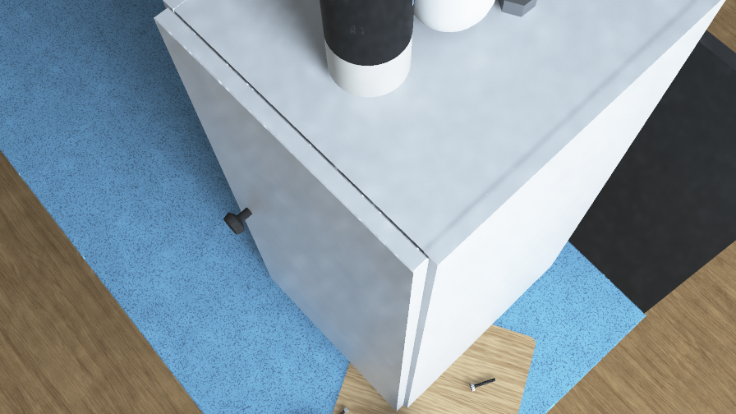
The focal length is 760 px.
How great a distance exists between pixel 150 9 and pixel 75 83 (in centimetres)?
19.1

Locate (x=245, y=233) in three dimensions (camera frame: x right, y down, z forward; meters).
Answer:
(-0.194, 0.042, 1.205)

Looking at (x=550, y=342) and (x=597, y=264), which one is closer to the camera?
(x=550, y=342)

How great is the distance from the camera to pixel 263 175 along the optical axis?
0.65 metres

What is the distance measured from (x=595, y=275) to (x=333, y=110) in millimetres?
757

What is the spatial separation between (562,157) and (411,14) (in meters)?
0.15

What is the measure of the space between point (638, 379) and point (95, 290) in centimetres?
149.7

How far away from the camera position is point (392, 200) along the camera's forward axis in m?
0.51

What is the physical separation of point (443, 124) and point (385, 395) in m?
0.62

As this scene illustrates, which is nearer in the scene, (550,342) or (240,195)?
(240,195)

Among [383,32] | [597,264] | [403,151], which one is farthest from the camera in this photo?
[597,264]

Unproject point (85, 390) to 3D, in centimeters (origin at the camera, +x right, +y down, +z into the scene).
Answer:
(-75.2, 48.8, 202.5)

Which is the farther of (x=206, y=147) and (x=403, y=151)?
(x=206, y=147)

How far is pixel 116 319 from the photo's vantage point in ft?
6.88

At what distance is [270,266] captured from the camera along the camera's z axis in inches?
42.20

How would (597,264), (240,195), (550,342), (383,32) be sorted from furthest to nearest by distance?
1. (597,264)
2. (550,342)
3. (240,195)
4. (383,32)

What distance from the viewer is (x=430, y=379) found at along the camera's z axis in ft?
3.41

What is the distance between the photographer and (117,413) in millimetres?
2001

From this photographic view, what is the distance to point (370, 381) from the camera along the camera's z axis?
1082 millimetres

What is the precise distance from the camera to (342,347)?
1059 millimetres

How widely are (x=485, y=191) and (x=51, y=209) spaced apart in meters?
0.93

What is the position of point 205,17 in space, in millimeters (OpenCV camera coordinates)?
(-120, -140, 565)

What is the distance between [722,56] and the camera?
92.8 cm
